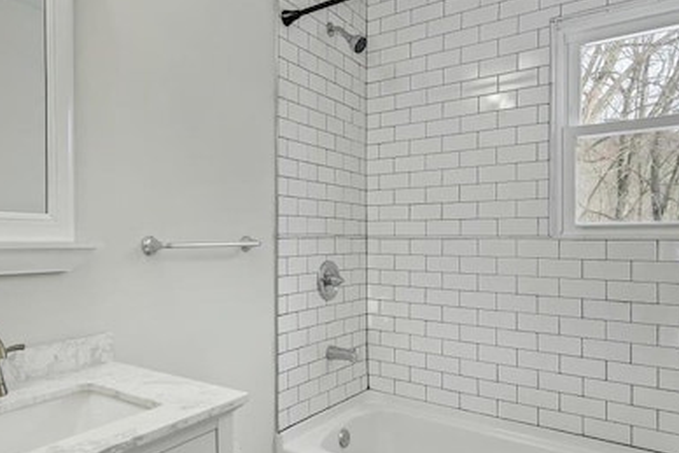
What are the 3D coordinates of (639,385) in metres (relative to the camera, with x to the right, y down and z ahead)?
(1.21, 0.66, 2.38)

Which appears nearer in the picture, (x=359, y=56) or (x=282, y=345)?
(x=282, y=345)

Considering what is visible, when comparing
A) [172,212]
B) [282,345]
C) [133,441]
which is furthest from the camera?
[282,345]

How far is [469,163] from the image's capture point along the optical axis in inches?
108

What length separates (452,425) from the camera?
8.79 feet

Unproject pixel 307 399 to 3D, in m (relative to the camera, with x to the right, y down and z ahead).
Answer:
(-0.16, 0.82, 2.46)

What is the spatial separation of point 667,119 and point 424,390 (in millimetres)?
1615

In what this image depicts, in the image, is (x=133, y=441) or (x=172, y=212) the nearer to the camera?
(x=133, y=441)

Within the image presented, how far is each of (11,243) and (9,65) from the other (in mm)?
469

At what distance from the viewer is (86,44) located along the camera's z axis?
1.47 m

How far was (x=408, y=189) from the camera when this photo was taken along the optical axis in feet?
9.50

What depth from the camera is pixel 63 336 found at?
1.37 meters

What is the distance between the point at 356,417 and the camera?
2665 millimetres

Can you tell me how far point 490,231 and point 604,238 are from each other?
46 centimetres

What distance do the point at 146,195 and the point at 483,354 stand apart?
1818 mm

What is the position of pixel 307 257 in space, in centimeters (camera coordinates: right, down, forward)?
(-16, 15, 248)

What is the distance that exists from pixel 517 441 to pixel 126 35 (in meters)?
2.34

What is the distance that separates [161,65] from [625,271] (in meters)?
2.03

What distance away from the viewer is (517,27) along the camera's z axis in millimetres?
2655

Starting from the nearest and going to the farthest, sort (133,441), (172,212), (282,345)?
(133,441), (172,212), (282,345)

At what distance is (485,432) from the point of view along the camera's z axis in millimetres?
2600

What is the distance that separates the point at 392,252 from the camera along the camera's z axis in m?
2.92
